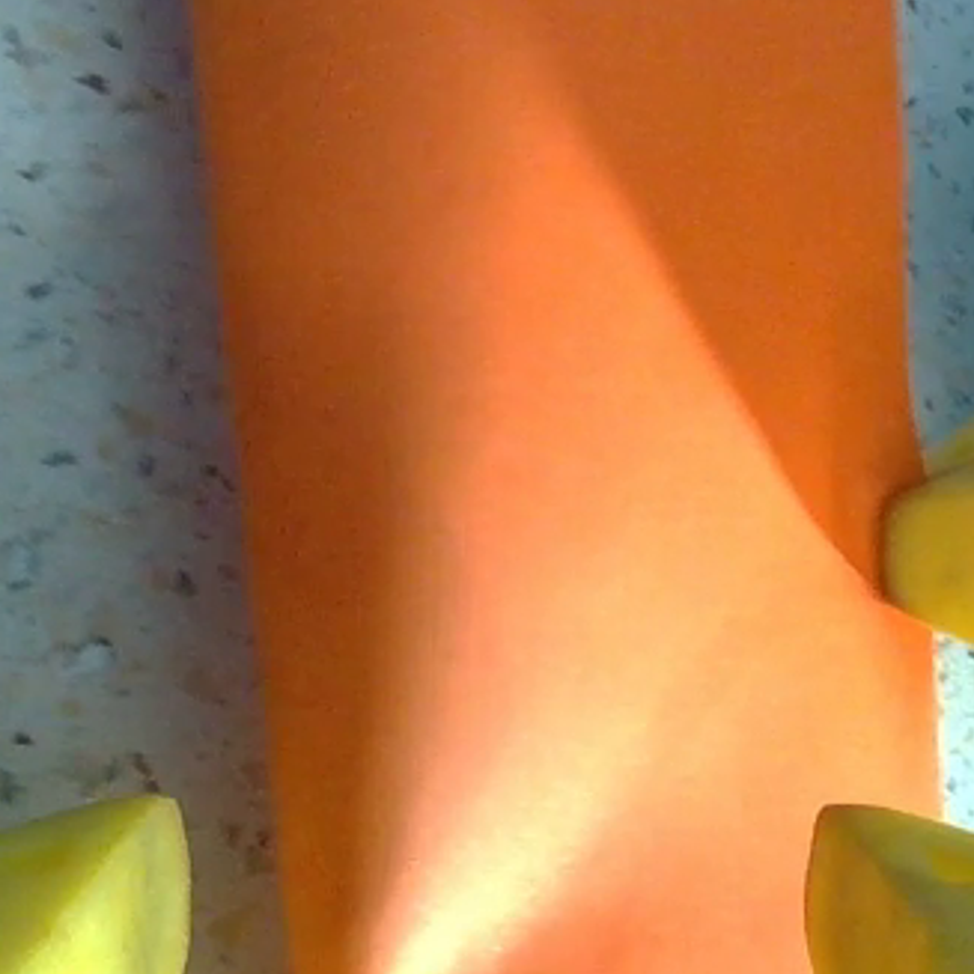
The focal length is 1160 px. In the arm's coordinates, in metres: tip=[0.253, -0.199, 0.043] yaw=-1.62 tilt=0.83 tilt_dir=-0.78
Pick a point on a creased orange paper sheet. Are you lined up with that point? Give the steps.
Creased orange paper sheet: at (543, 10)
Going straight down, the gripper lands at: (344, 811)
Gap right in the image ~ 0.017 m
Gap up in the image ~ 0.083 m
Image right, in the arm's axes = (cos(yaw), sin(yaw)) = (cos(-1.62), sin(-1.62)) = (-0.049, -0.999)
Image up, in the arm's axes = (-sin(yaw), cos(yaw)) = (0.999, -0.049)
Move = gap right * image right + gap up * image up = 0.017 * (-0.049, -0.999) + 0.083 * (0.999, -0.049) = (0.082, -0.021) m
Target = tip + move = (0.253, -0.199) + (0.082, -0.021) = (0.335, -0.220) m
Length of the move = sqrt(0.082**2 + (-0.021)**2) = 0.085 m
Lined up (within 0.02 m)? 0.085 >= 0.02, so no
